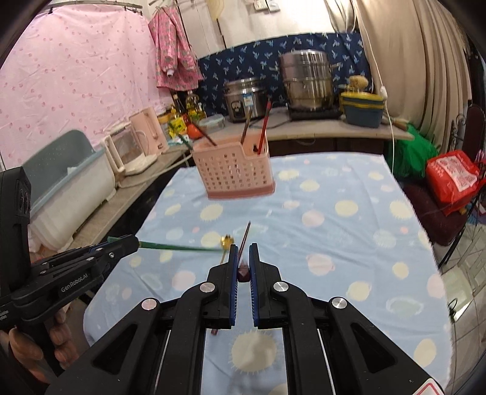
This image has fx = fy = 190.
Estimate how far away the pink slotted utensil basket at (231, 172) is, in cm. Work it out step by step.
Real size ≈ 16.3 cm
Edges: (229, 135), (237, 197)
Size in the image = √((237 - 229)² + (197 - 135)²) = 63 px
Distance = focal length × real size / size in the image = 190 × 16.3 / 63 = 49.2 cm
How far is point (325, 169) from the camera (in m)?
0.503
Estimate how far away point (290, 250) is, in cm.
31.9
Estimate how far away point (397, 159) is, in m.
0.702
